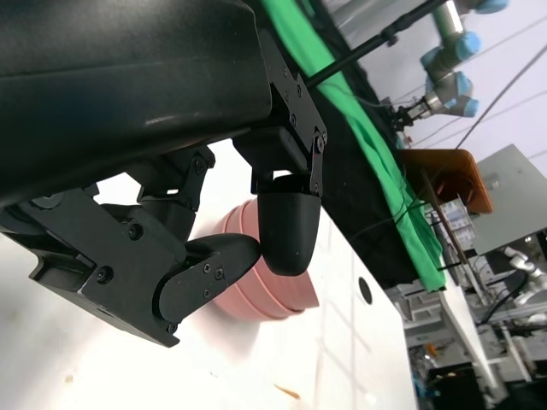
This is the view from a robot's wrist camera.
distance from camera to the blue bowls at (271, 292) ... Not in frame
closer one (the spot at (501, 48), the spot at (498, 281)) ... The spot at (501, 48)
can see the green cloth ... Yes
